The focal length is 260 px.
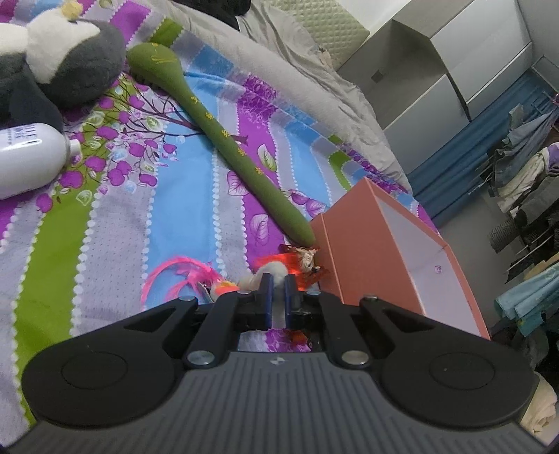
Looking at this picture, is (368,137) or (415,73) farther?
(415,73)

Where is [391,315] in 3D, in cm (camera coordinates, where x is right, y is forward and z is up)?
(4.0, 8.3, -3.4)

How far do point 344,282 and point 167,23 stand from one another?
549 millimetres

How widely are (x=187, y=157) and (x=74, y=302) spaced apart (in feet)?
0.757

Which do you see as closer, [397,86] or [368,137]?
[368,137]

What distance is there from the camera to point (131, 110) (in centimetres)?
29.0

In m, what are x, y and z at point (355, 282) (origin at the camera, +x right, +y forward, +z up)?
(0.090, 0.294, -0.074)

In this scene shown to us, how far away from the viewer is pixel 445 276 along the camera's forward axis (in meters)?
0.483

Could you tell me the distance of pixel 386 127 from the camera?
183.9 centimetres

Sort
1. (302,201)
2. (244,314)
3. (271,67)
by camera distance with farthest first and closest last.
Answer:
1. (271,67)
2. (302,201)
3. (244,314)

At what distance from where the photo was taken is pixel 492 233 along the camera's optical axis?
134.5cm

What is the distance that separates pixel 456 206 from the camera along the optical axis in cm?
196.4

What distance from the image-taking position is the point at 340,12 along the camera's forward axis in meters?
1.402

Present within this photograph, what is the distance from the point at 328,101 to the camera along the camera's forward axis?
2.086 ft

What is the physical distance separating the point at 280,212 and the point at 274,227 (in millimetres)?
21

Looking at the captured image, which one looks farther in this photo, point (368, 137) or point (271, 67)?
point (368, 137)

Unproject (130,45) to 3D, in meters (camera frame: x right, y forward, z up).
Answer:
(-0.274, 0.343, 0.321)

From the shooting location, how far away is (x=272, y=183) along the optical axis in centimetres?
36.2

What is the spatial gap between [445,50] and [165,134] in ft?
6.399

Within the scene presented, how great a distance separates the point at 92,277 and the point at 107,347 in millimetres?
150

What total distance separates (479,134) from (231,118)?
2.508 metres

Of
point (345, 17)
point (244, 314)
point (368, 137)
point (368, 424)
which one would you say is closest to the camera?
point (368, 424)

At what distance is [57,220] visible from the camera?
168 millimetres
